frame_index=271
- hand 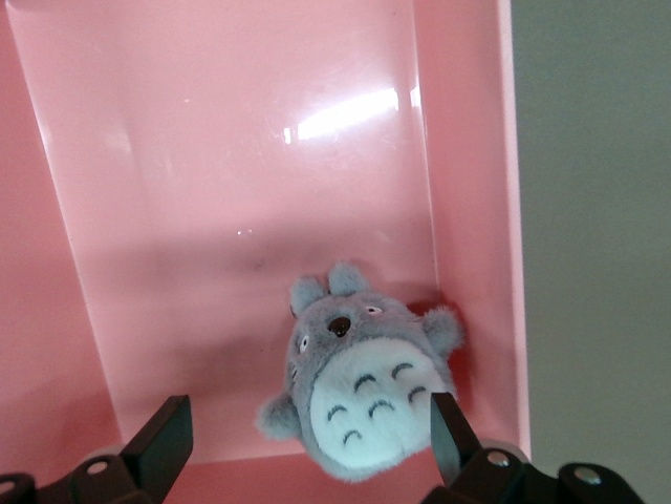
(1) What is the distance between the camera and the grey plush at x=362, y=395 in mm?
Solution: 183 mm
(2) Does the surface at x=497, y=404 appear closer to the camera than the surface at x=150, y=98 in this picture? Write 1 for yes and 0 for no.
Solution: 1
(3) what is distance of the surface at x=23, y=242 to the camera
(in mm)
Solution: 214 mm
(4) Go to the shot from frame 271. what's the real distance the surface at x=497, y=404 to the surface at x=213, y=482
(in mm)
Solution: 184 mm
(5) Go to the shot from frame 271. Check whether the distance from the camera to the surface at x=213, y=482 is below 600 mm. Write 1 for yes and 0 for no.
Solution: 1
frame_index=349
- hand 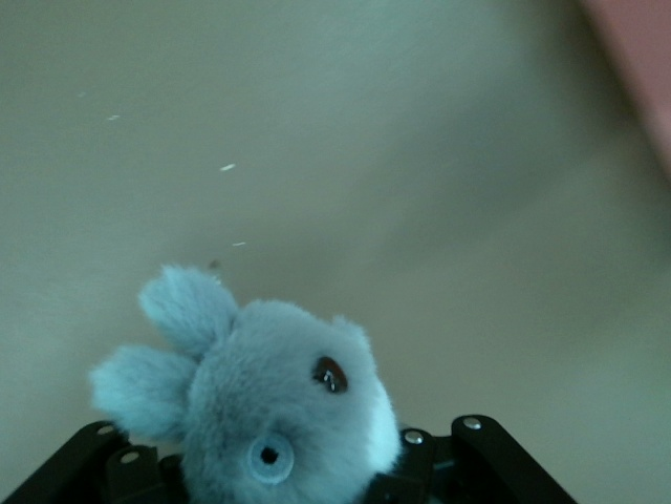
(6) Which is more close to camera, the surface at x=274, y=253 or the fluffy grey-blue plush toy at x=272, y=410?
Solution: The fluffy grey-blue plush toy at x=272, y=410
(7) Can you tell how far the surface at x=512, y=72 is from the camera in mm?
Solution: 300 mm
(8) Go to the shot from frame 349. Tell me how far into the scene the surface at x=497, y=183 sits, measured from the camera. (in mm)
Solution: 319 mm
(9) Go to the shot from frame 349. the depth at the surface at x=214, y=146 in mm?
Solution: 296 mm
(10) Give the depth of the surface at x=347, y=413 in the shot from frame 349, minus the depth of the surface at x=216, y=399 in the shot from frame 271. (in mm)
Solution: -168 mm
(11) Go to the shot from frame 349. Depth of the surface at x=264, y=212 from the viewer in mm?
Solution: 310 mm
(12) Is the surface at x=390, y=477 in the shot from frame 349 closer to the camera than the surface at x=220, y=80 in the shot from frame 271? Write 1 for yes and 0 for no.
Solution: 1
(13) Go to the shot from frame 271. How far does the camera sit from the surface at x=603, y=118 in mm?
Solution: 221 mm
